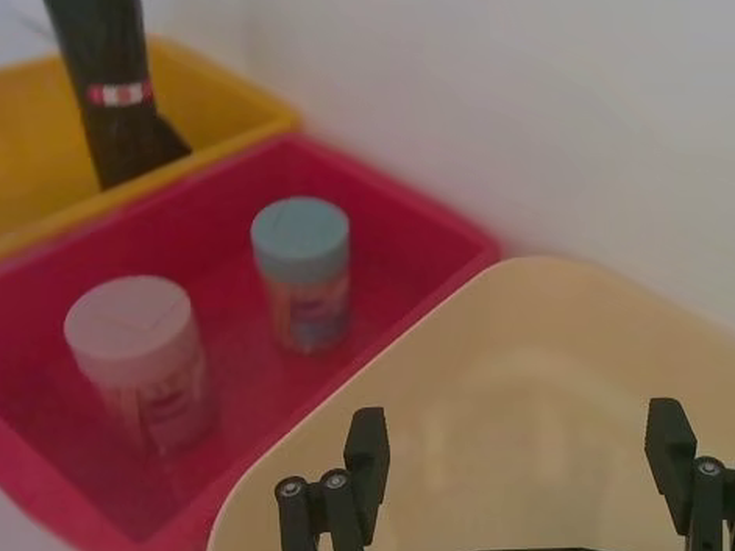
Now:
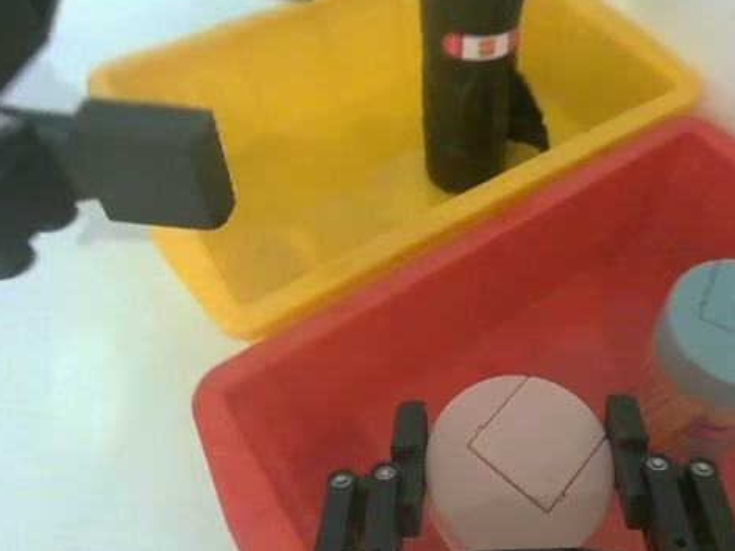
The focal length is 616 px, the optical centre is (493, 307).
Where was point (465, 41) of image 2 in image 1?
[105, 91]
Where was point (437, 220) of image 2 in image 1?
[92, 206]
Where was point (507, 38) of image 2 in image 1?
[140, 87]
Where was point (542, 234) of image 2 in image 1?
[183, 214]
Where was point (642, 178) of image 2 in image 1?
[260, 175]
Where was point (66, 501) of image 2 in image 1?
out of view
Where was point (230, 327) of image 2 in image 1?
out of view
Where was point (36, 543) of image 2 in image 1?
out of view
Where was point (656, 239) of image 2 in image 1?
hidden
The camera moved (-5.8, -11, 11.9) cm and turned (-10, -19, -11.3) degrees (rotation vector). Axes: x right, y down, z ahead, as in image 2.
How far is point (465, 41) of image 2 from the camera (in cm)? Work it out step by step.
Same point in image 1: (105, 91)
Lens distortion: small
Without the rotation = (105, 91) rotated by (10, 19, 11.3) degrees = (383, -53)
Disparity in y = -53 - 41 = -94 px
Pixels from centre = -53 - 307 = -360 px
Depth = (focal length · move down - pixels from centre · move ahead) / disparity = (616 · (-11) - (-360) · 11.9) / (-94) = (-6776 - (-4284)) / (-94) = -2492 / (-94) = 26.5 cm
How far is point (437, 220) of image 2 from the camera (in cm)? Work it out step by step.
Same point in image 1: (92, 206)
Lens distortion: small
Without the rotation = (92, 206) rotated by (10, 19, 11.3) degrees = (359, 61)
Disparity in y = 61 - 220 = -159 px
Pixels from centre = 61 - 307 = -246 px
Depth = (focal length · move down - pixels from centre · move ahead) / disparity = (616 · (-11) - (-246) · 11.9) / (-159) = (-6776 - (-2927.4)) / (-159) = -3848.6 / (-159) = 24.2 cm
